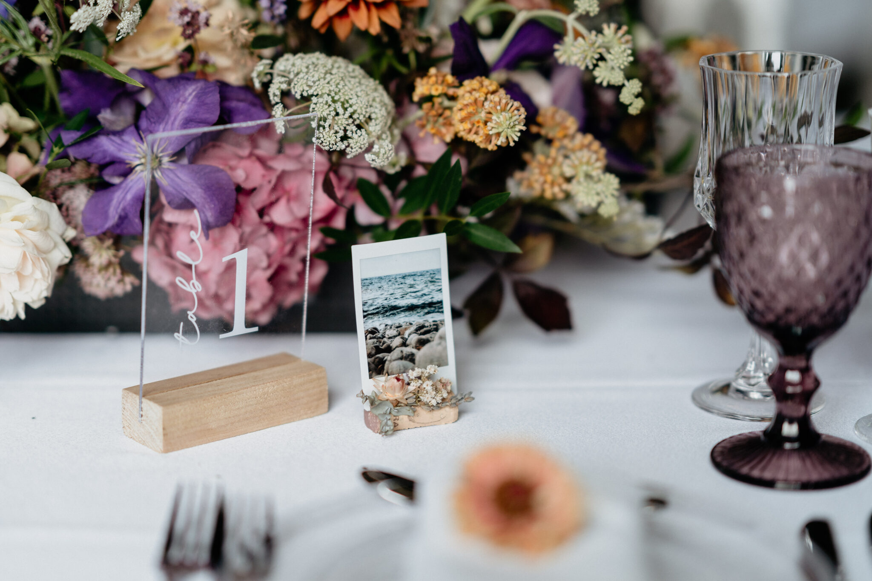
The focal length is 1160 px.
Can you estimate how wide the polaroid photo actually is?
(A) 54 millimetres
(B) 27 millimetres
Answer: (A) 54 millimetres
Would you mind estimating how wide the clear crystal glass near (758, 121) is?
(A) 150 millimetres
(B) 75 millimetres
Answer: (B) 75 millimetres
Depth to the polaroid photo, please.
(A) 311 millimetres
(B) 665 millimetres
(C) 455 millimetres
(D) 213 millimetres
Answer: (B) 665 millimetres
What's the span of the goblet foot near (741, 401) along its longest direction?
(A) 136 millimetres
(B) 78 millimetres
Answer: (B) 78 millimetres
